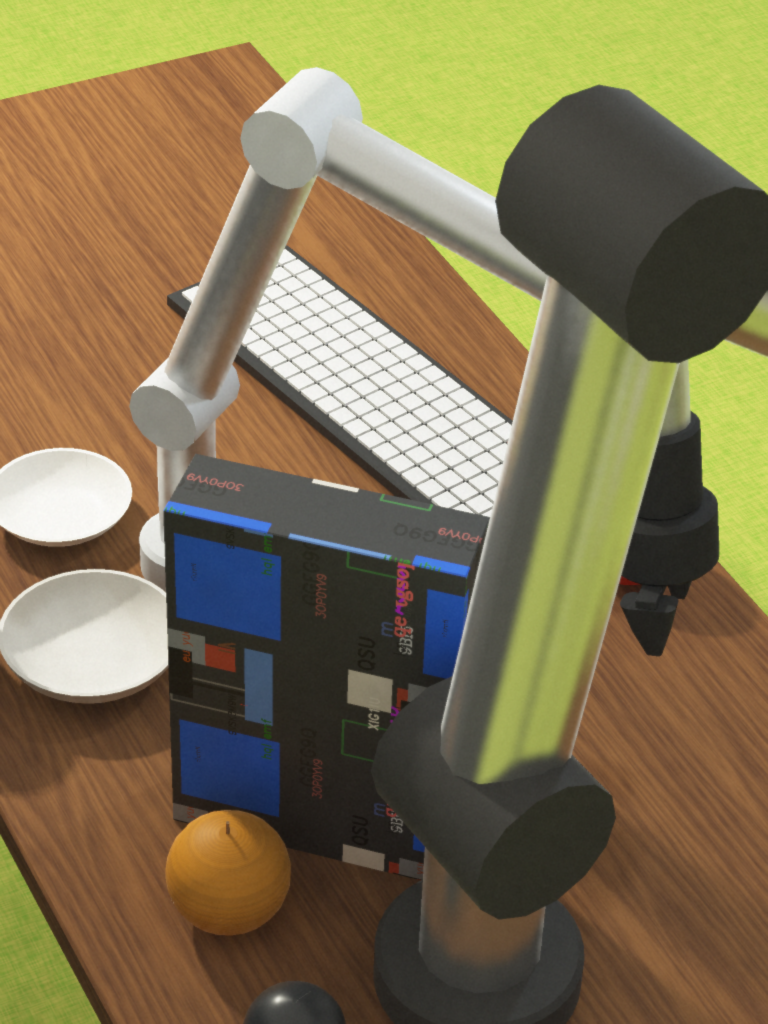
Query: How much farther from the viewer is the bowl near <87, 635> than point <571, 790>?
a. 0.3 metres
b. 0.4 metres
Result: b. 0.4 metres
Query: The box near <305, 648> is how far from the keyboard near <371, 390>?
a. 0.1 metres
b. 0.5 metres
c. 0.2 metres
d. 0.3 metres
Result: b. 0.5 metres
Query: Point <34, 161> to point <38, 770>, how far?
a. 0.8 metres
b. 1.2 metres
c. 1.9 metres
Result: a. 0.8 metres
Query: Estimate depth: point <722, 319>.
a. 0.7 metres
b. 1.3 metres
Result: b. 1.3 metres
Query: Looking at this photo, what's the depth of the keyboard near <371, 390>?
a. 6.7 metres
b. 2.1 metres
c. 3.8 metres
Result: b. 2.1 metres
Query: Next: point <451, 433> or point <542, 758>, which is closer to the camera?
a. point <451, 433>
b. point <542, 758>
Result: b. point <542, 758>
Query: What distance is the box near <305, 648> from the camera at?
a. 1.7 metres
b. 0.8 metres
Result: a. 1.7 metres
